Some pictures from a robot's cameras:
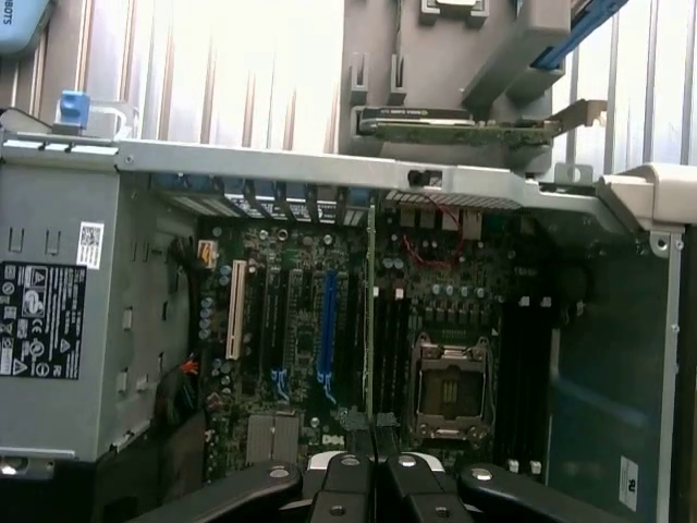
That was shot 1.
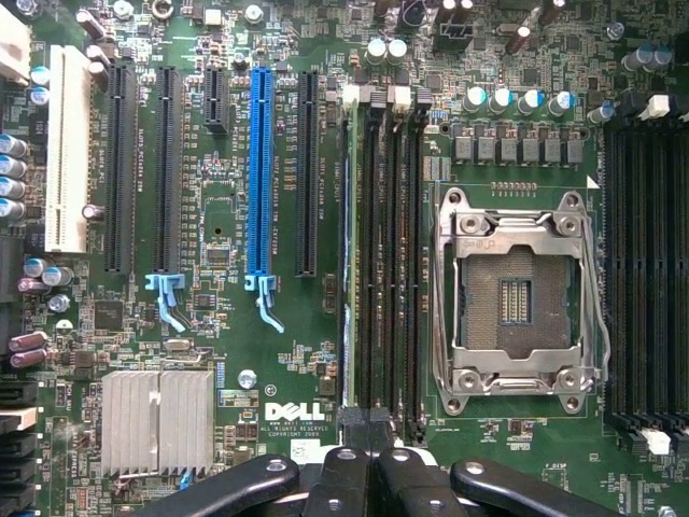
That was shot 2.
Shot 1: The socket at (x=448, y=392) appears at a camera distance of 388 mm.
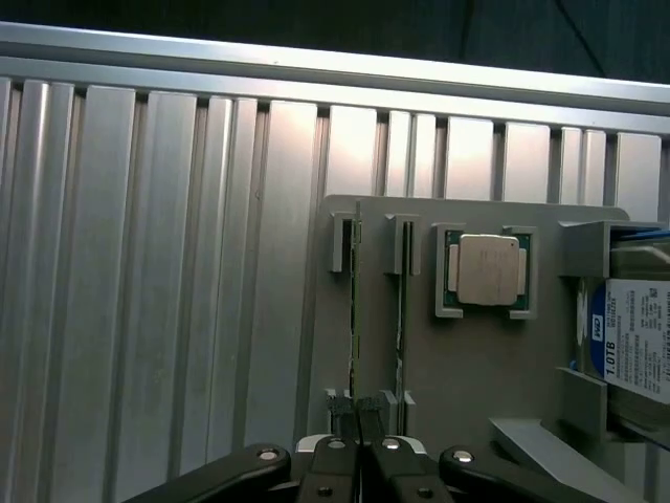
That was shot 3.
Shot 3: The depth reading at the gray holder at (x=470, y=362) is 264 mm.
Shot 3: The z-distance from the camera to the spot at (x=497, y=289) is 253 mm.
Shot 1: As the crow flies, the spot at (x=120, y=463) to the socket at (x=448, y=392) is 265 mm.
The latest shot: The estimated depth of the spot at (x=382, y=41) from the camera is 1159 mm.
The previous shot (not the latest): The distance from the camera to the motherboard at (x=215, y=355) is 191 mm.
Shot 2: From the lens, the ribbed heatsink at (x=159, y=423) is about 181 mm away.
